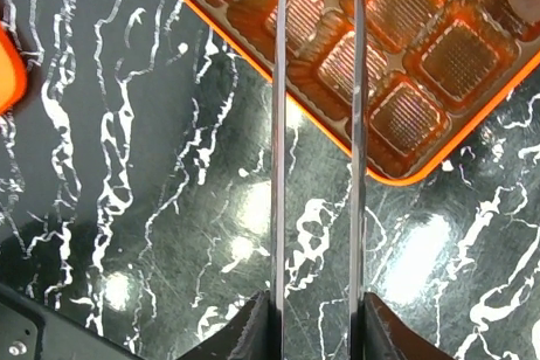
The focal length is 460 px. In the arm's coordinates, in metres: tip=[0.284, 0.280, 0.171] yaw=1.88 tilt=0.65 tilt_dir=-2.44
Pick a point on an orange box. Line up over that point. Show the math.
Orange box: pixel (450, 45)
Where the gripper would land: (388, 207)
Offset right in the image ≈ 0.034 m
Offset up in the image ≈ 0.095 m
Image right, in the arm's axes = (cos(yaw), sin(yaw)) = (cos(1.88), sin(1.88)) = (-0.304, 0.953)
Image up, in the arm's axes = (-sin(yaw), cos(yaw)) = (-0.953, -0.304)
Move = offset right * image right + offset up * image up = 0.034 * (-0.304, 0.953) + 0.095 * (-0.953, -0.304) = (-0.101, 0.004) m
New position = tip + move = (0.284, 0.280) + (-0.101, 0.004) = (0.183, 0.284) m
Length of the move = sqrt((-0.101)^2 + 0.004^2) = 0.101 m
Already lined up (within 0.02 m)? 0.101 >= 0.02, so no
